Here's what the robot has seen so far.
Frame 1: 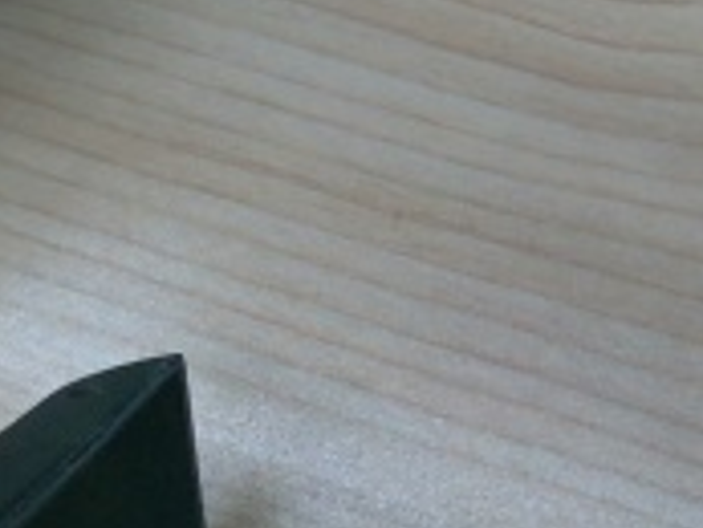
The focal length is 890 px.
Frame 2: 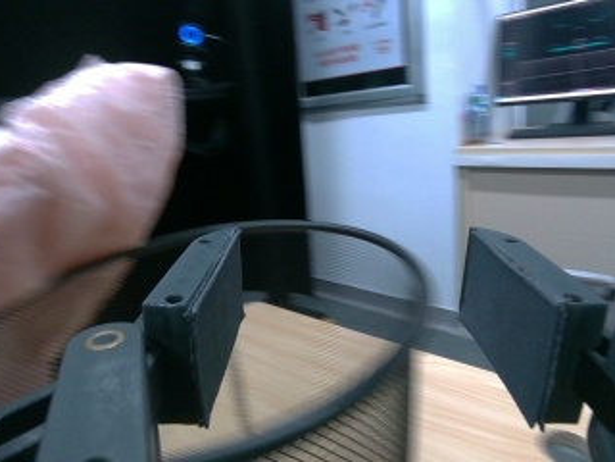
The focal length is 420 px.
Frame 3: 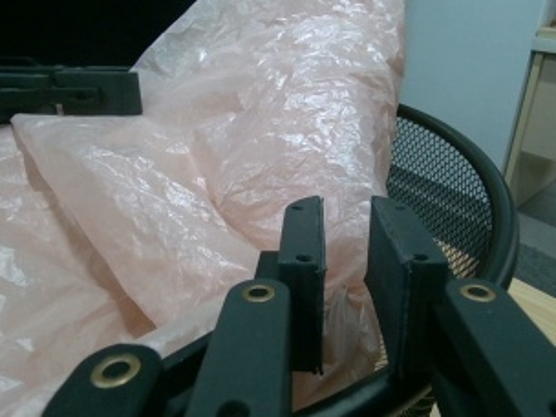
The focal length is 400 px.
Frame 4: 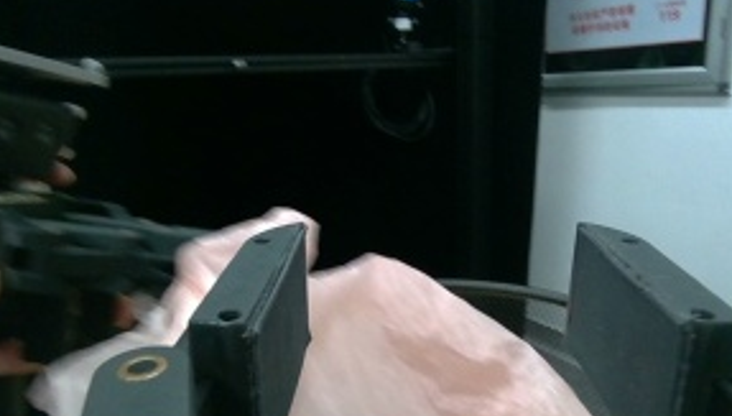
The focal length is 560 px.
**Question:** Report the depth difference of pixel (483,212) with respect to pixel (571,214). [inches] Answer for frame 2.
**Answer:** 7.9in

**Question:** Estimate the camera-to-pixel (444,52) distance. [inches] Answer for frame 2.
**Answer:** 55.8in

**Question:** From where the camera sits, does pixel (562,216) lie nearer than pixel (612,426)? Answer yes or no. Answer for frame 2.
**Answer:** No

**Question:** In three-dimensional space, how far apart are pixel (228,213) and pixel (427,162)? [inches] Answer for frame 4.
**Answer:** 25.6in

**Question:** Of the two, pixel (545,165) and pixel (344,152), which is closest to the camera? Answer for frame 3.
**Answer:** Pixel (344,152)

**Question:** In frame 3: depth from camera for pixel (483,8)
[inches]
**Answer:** 51.0in

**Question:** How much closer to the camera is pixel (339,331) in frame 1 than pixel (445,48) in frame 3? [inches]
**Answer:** 53.2in

